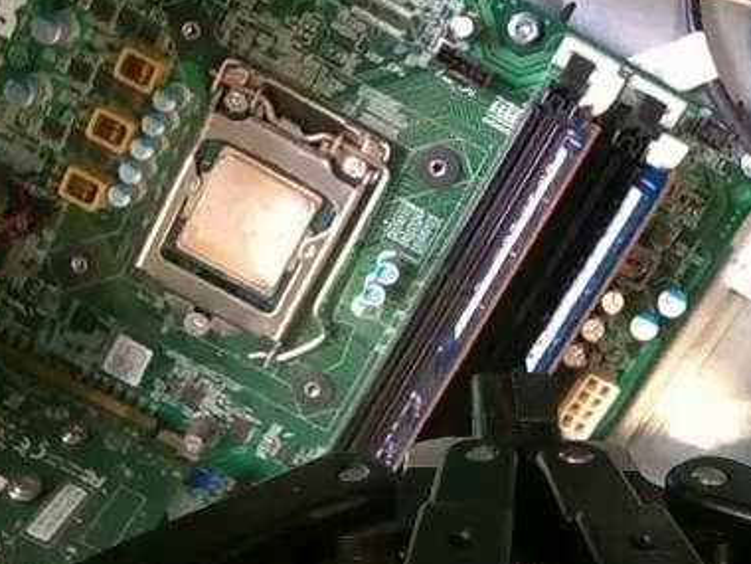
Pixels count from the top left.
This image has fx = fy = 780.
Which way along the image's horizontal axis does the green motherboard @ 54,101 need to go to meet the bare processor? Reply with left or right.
Right.
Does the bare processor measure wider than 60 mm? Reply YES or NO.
NO.
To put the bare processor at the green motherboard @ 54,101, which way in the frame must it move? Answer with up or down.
Up.
